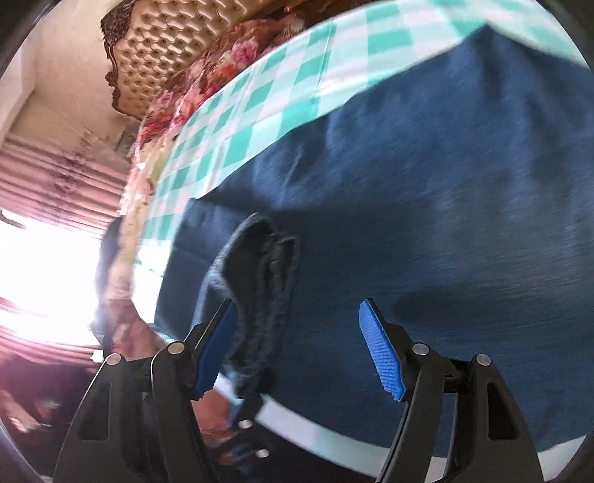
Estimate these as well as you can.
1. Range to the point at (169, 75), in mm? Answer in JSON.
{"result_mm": 1218}
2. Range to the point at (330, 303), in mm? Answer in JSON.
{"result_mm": 139}
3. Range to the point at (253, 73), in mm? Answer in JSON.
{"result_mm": 375}
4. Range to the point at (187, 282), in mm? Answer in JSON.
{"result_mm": 247}
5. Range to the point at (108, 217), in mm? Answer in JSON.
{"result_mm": 1881}
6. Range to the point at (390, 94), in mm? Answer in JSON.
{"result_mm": 134}
